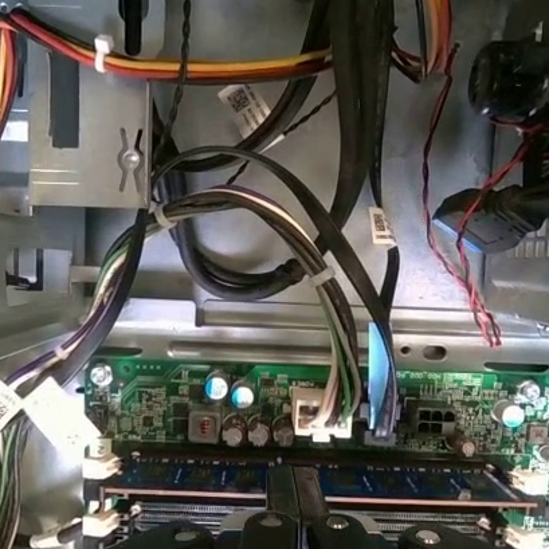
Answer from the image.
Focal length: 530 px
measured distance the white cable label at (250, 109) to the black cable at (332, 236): 6 cm
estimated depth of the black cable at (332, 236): 16 cm
